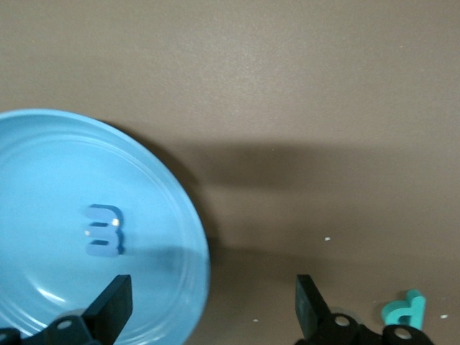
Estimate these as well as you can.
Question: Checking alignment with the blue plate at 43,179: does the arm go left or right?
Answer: left

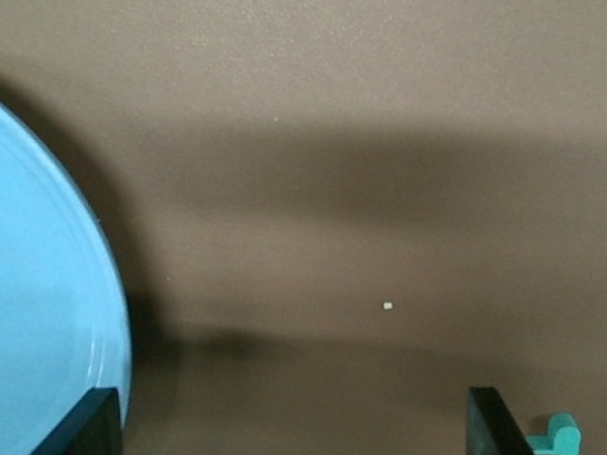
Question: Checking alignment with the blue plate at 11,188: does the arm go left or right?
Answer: left

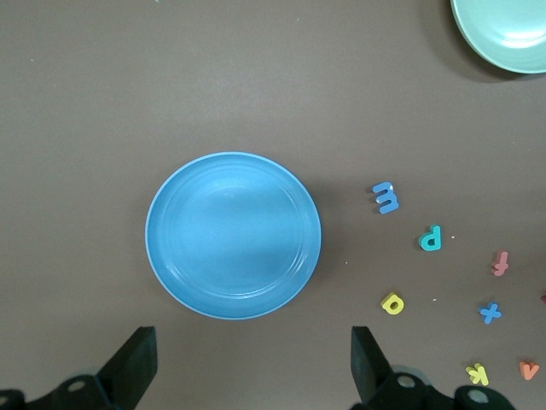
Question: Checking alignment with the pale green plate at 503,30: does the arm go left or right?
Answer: right

